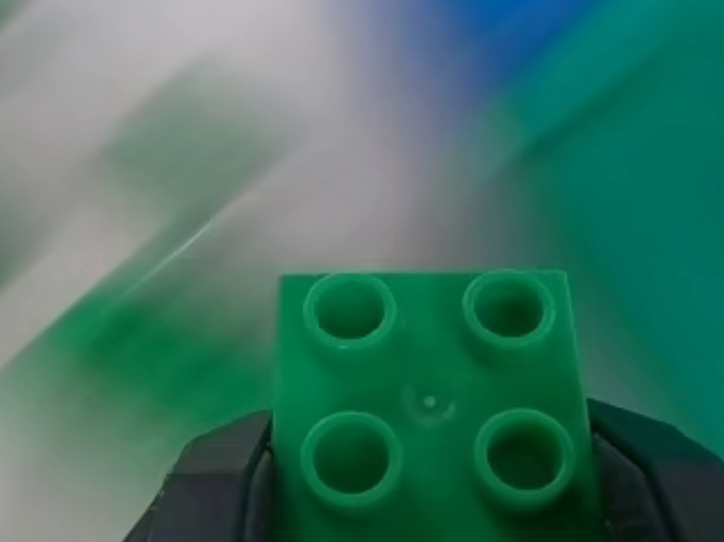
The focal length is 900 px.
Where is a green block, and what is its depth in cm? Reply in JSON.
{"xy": [429, 433], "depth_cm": 8.7}
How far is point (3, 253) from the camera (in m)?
0.209
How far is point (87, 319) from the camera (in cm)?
19.8
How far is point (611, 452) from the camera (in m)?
0.082
